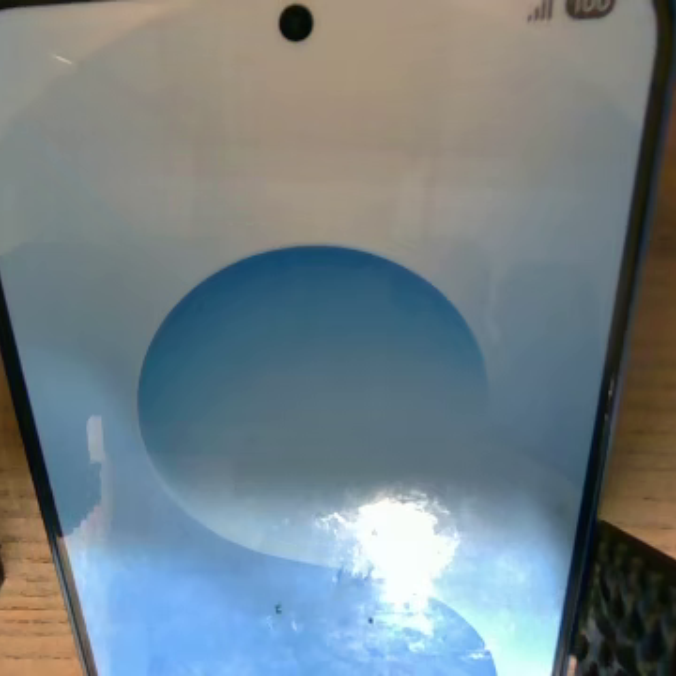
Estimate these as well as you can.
[INFO] three-part TCP move to the phone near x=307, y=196 (centimetres; use signs: + is right and up and forward): (0, 6, 0)
